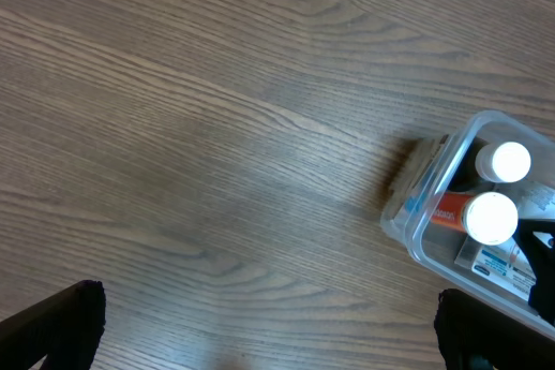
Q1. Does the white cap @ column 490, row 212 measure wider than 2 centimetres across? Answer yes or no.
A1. yes

